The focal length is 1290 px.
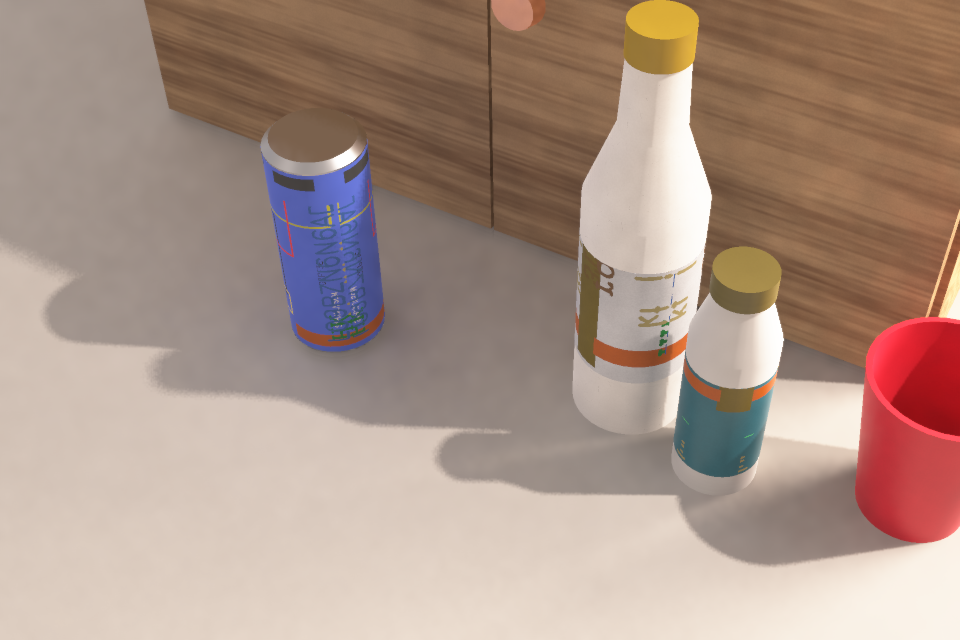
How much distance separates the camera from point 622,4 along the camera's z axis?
0.635m

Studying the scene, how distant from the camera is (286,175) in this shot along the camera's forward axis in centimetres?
63.2

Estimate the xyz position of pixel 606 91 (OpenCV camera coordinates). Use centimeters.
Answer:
(6.6, -11.9, 67.5)

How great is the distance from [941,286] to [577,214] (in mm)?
203

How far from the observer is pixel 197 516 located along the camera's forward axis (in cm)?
64.6

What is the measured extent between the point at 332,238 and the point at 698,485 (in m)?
0.223

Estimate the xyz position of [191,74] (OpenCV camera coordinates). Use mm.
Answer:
(-189, -161, 848)

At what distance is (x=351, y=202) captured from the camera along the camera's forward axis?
65.0cm

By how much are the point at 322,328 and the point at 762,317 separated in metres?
0.249

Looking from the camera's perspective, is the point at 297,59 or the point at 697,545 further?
the point at 297,59

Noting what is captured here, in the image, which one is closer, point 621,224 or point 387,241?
point 621,224

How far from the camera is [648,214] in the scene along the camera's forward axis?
0.575m

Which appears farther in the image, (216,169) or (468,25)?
(216,169)

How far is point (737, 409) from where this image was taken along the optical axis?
1.974ft

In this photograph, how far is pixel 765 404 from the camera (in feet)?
2.000

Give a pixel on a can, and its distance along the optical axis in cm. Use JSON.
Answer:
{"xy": [325, 227], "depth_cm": 65.3}

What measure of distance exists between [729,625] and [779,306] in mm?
191

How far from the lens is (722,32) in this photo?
61.5cm
